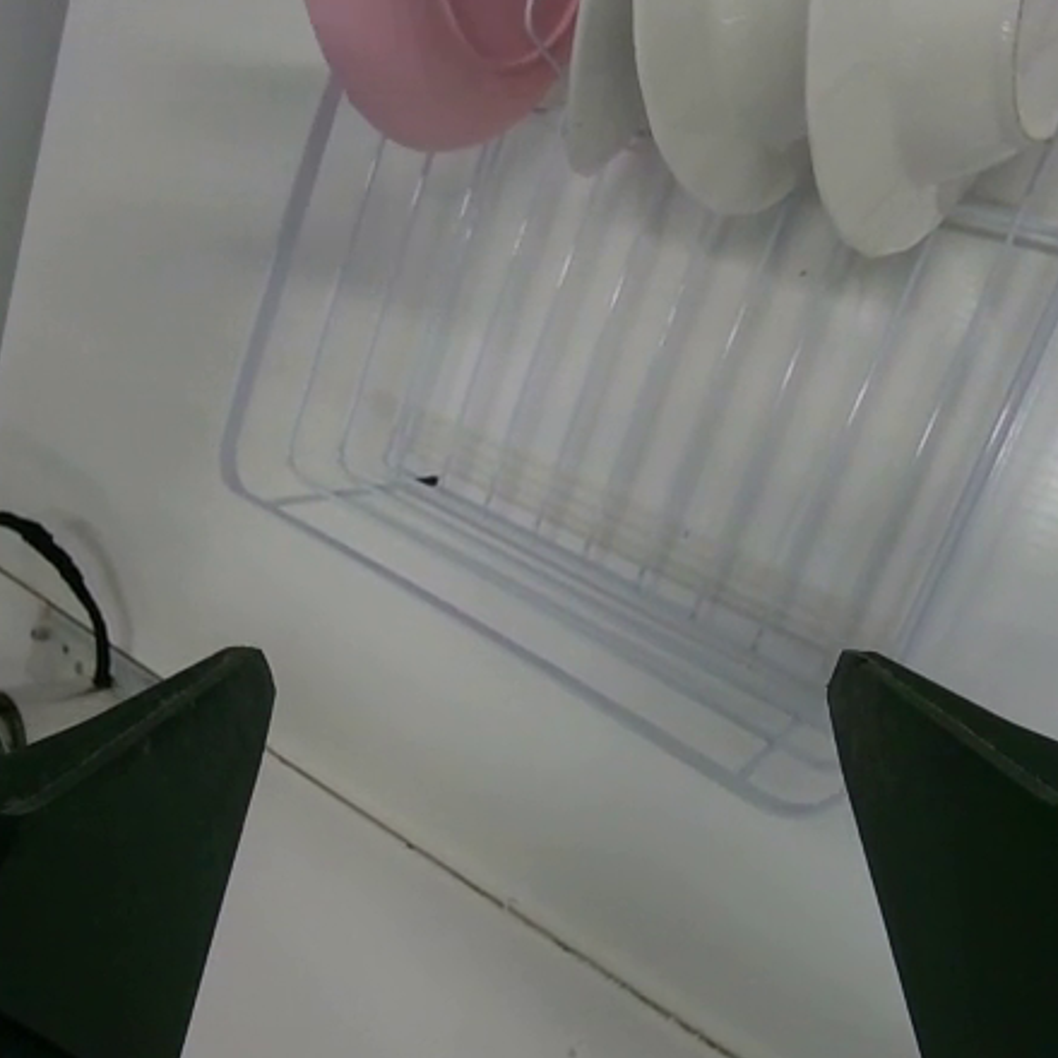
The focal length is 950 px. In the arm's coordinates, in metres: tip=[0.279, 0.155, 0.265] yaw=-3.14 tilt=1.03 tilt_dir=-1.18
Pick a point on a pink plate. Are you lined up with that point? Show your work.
Pink plate: pixel (400, 56)
Going straight down, the gripper lands at: (904, 625)
Gap right in the picture ~ -0.146 m
Gap up in the picture ~ 0.214 m
Picture right, in the arm's axes = (cos(yaw), sin(yaw)) = (cos(-3.14), sin(-3.14)) = (-1.000, -0.002)
Picture up, in the arm's axes = (-sin(yaw), cos(yaw)) = (0.002, -1.000)
Move = gap right * picture right + gap up * picture up = -0.146 * (-1.000, -0.002) + 0.214 * (0.002, -1.000) = (0.146, -0.214) m
Target = tip + move = (0.279, 0.155) + (0.146, -0.214) = (0.425, -0.059) m
Distance to move = sqrt(0.146**2 + (-0.214)**2) = 0.259 m
Lined up (within 0.02 m)? 0.259 >= 0.02, so no
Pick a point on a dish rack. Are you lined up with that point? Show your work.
Dish rack: pixel (667, 441)
Going straight down, the gripper lands at: (904, 625)
Gap right in the picture ~ -0.103 m
Gap up in the picture ~ 0.084 m
Picture right, in the arm's axes = (cos(yaw), sin(yaw)) = (cos(-3.14), sin(-3.14)) = (-1.000, -0.002)
Picture up, in the arm's axes = (-sin(yaw), cos(yaw)) = (0.002, -1.000)
Move = gap right * picture right + gap up * picture up = -0.103 * (-1.000, -0.002) + 0.084 * (0.002, -1.000) = (0.103, -0.084) m
Target = tip + move = (0.279, 0.155) + (0.103, -0.084) = (0.382, 0.071) m
Distance to move = sqrt(0.103**2 + (-0.084)**2) = 0.133 m
Lined up (within 0.02 m)? 0.133 >= 0.02, so no
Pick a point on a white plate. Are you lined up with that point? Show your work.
White plate: pixel (607, 116)
Going straight down, the gripper lands at: (904, 625)
Gap right in the picture ~ -0.068 m
Gap up in the picture ~ 0.176 m
Picture right, in the arm's axes = (cos(yaw), sin(yaw)) = (cos(-3.14), sin(-3.14)) = (-1.000, -0.002)
Picture up, in the arm's axes = (-sin(yaw), cos(yaw)) = (0.002, -1.000)
Move = gap right * picture right + gap up * picture up = -0.068 * (-1.000, -0.002) + 0.176 * (0.002, -1.000) = (0.068, -0.176) m
Target = tip + move = (0.279, 0.155) + (0.068, -0.176) = (0.347, -0.021) m
Distance to move = sqrt(0.068**2 + (-0.176)**2) = 0.189 m
Lined up (within 0.02 m)? 0.189 >= 0.02, so no
